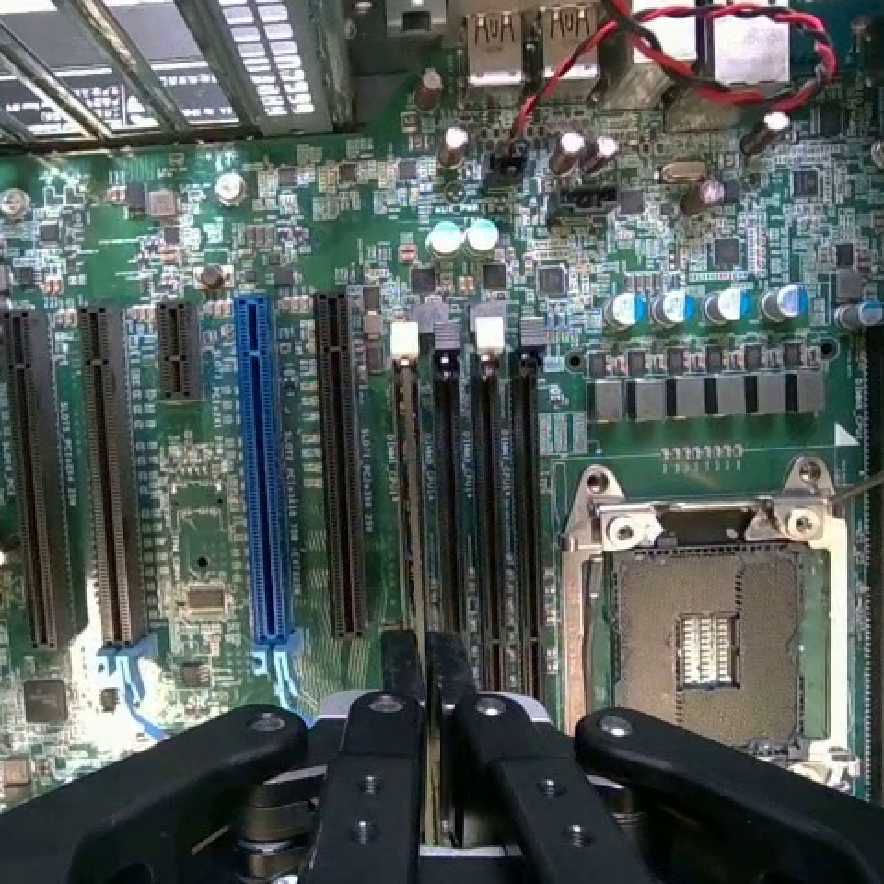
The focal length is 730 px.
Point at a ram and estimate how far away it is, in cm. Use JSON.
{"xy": [411, 483], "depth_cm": 19.2}
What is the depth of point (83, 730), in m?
0.204
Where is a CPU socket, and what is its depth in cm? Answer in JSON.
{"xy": [709, 636], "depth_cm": 19.5}
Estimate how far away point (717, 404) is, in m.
0.188
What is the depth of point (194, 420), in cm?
19.8
